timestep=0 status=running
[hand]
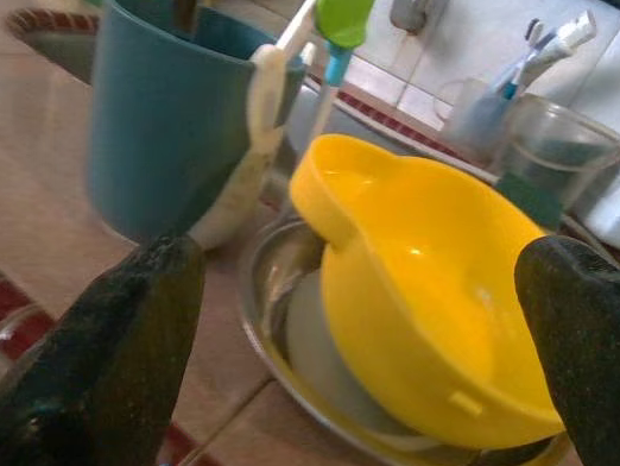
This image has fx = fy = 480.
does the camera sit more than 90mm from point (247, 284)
Yep.

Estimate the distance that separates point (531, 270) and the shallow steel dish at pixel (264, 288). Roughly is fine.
I'd say 116mm.

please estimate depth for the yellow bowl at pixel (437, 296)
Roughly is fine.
207mm or so.

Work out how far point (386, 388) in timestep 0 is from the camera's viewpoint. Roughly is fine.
The depth is 144mm.

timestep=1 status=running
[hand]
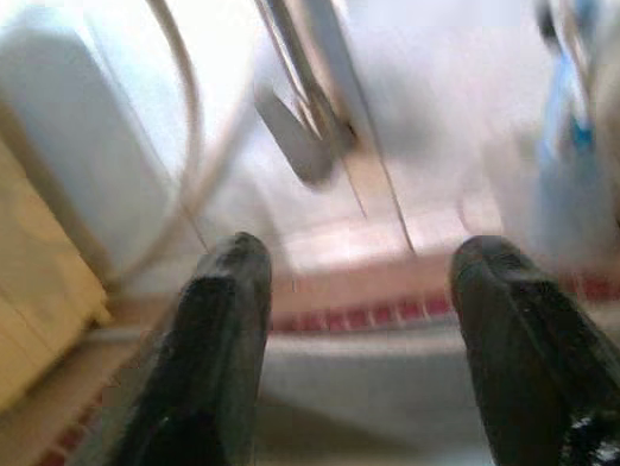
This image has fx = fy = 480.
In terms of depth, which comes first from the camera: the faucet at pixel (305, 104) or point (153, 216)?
It looks like the faucet at pixel (305, 104) is nearer.

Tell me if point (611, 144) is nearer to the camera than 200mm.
Nope.

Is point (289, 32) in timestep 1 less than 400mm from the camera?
Yep.

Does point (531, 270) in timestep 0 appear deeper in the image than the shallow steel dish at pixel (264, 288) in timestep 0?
Nope.

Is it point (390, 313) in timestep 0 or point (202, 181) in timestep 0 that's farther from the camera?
Point (202, 181) in timestep 0, it's more distant.

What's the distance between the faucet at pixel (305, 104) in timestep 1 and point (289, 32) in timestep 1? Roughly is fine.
The distance is about 46mm.

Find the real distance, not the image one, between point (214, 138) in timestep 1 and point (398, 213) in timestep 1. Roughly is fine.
Estimated: 164mm.

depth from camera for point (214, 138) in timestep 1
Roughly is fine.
I'd estimate 401mm.

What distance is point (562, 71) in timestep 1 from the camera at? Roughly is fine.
227mm or so.

